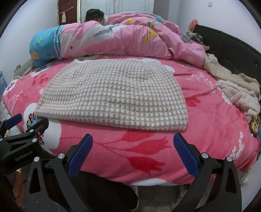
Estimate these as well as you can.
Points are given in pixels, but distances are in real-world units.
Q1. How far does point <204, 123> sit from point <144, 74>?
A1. Around 0.234 m

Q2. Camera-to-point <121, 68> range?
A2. Around 0.304 m

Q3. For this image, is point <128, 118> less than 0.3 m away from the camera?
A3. Yes

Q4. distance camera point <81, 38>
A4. Around 0.414 m

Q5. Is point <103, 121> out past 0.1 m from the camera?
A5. Yes

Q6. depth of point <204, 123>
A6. Around 0.231 m

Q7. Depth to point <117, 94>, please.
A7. Around 0.244 m

